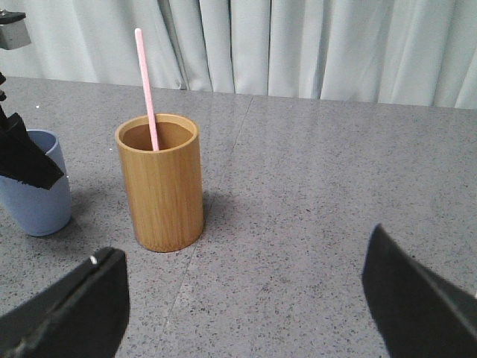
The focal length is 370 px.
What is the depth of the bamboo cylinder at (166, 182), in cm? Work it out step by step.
True span ≈ 7.8 cm
Edges: (125, 187), (201, 178)
Span in the image = sqrt((201 - 125)^2 + (187 - 178)^2) = 77 px
Depth = focal length * true span / span in the image = 370 * 7.8 / 77 = 37.5 cm
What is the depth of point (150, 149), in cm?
40.9
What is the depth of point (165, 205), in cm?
36.8
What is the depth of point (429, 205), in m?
0.47
